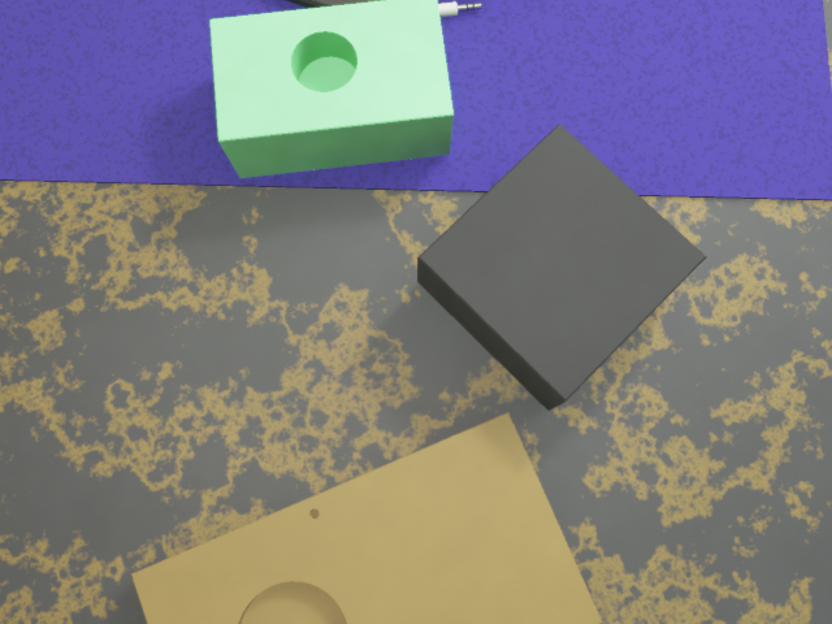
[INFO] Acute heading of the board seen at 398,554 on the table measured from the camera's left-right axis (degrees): 23
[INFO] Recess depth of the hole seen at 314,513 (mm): 3
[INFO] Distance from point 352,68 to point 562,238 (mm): 142
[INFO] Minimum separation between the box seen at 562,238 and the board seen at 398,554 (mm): 17
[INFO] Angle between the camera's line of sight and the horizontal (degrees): 78
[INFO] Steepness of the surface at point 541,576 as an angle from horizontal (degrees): 0
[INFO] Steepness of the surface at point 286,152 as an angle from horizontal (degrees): 90
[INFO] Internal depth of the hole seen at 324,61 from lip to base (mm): 23
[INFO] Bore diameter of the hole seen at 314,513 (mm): 4
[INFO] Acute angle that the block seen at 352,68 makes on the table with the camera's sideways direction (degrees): 7
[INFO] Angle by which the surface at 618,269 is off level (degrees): 0
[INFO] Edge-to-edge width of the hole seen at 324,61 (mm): 32
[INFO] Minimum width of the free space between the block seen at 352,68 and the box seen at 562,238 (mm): 38
